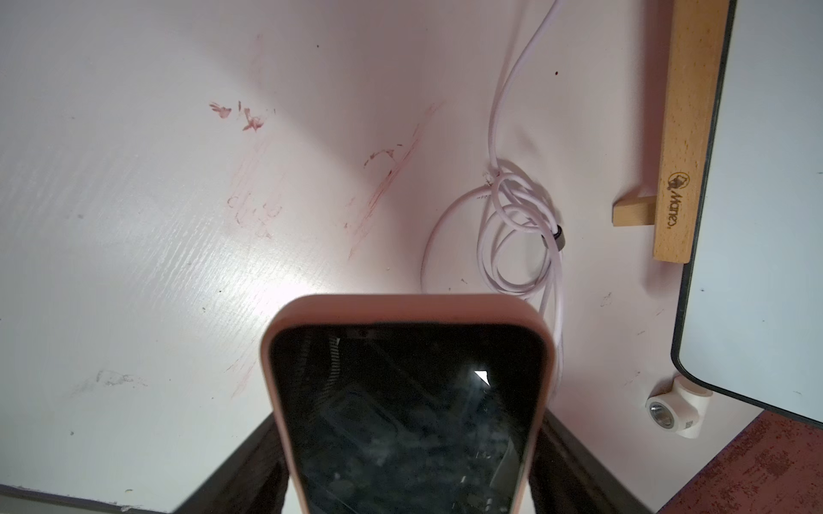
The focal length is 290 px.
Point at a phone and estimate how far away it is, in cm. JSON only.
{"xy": [375, 350], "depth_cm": 7.5}
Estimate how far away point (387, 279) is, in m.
0.215
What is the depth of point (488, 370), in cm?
7.7
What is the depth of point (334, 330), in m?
0.073
